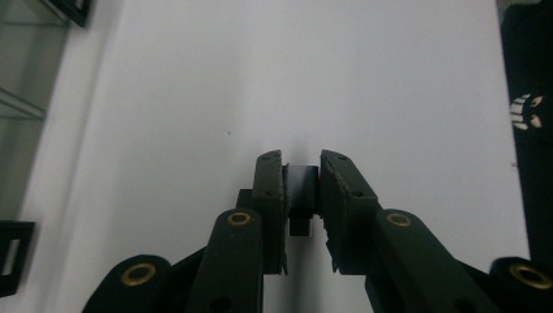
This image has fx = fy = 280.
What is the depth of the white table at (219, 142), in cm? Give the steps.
Real size ~ 22.0 cm
Endpoints: (36, 161), (508, 113)
Size in the image = sqrt((508 - 36)**2 + (161 - 113)**2) = 474 px
Depth = focal length * real size / size in the image = 280 * 22.0 / 474 = 13.0 cm
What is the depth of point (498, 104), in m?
0.135
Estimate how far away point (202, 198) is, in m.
0.123
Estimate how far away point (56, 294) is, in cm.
11.4
